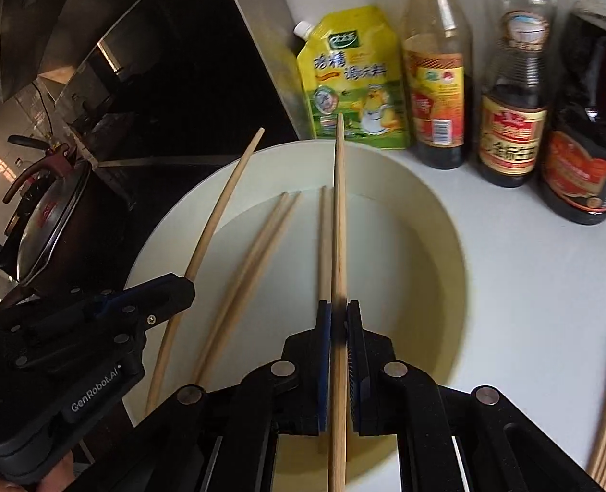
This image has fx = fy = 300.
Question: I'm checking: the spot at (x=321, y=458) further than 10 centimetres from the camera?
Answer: Yes

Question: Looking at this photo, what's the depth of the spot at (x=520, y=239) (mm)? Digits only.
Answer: 214

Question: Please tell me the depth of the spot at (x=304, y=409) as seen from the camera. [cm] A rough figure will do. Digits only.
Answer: 7

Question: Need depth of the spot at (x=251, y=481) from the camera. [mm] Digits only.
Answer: 43

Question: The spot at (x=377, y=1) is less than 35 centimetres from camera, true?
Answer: Yes

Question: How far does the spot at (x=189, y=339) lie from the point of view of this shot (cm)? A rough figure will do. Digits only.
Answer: 25

